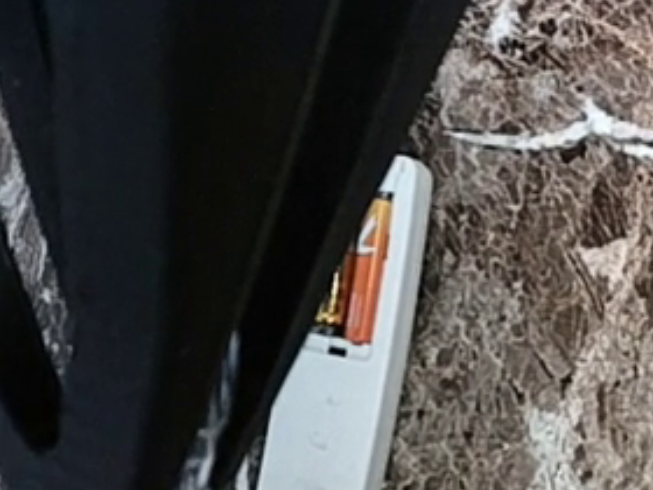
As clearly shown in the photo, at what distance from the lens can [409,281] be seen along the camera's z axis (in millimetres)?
238

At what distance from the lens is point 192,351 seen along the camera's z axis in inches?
2.38

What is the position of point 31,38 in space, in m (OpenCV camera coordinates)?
(-0.031, -0.022, 0.080)

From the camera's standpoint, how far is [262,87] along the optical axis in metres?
0.05

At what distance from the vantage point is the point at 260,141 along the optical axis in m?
0.05

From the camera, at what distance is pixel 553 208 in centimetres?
23.7

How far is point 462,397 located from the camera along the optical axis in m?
0.24

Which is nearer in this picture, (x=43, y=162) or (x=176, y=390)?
(x=176, y=390)

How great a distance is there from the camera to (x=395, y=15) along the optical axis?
0.205 feet

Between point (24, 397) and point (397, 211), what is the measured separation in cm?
16.9

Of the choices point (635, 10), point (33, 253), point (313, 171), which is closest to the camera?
point (313, 171)

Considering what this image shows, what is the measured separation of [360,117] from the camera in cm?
6.6

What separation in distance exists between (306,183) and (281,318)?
1.4 centimetres

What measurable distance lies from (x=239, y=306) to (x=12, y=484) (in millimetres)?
38

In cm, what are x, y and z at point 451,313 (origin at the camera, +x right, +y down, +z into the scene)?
(3.9, 2.1, 24.7)

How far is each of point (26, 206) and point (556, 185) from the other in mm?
215

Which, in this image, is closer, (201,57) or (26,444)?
(201,57)
